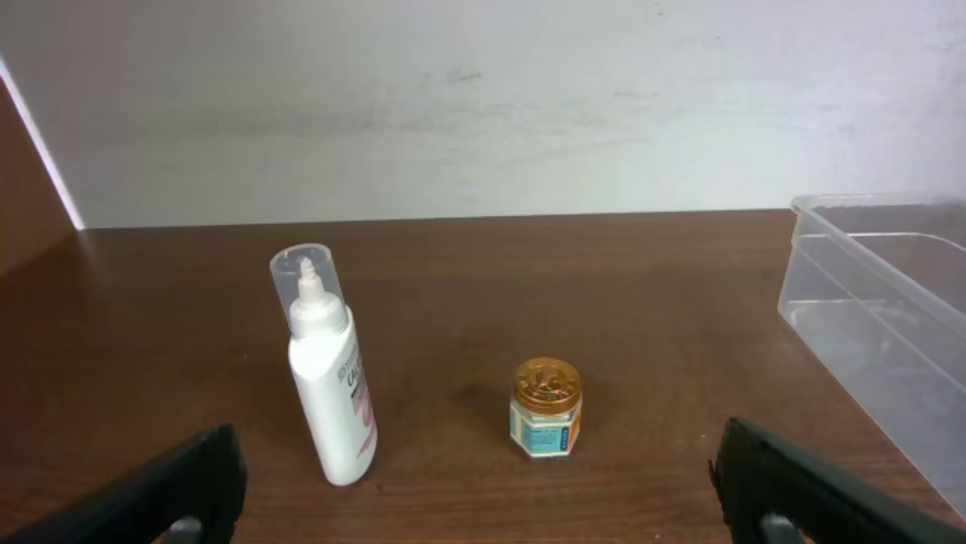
Input: What is the lateral distance, with direction, from the gripper tips to the container @ (873, 289), in inches? A rough figure will do.
Output: 10 inches to the right
Input: How far left or right of the fingertips is the bottle @ (323, 346), in inches? A rough figure will do.
Output: 3 inches to the left
Input: how far do the fingers have to go forward to get to the container @ (873, 289)
Measure in inches. A rough figure will do.
Output: around 8 inches
Input: What's the approach-axis offset to the jar from the fingertips, in inches? A rough figure will do.
Output: around 6 inches
Input: I want to know how far the bottle @ (323, 346) is from the camera. Measure in inches. A rough figure will do.
Output: around 9 inches
Input: Should the TCP slide left or right to align with the jar?
Output: right
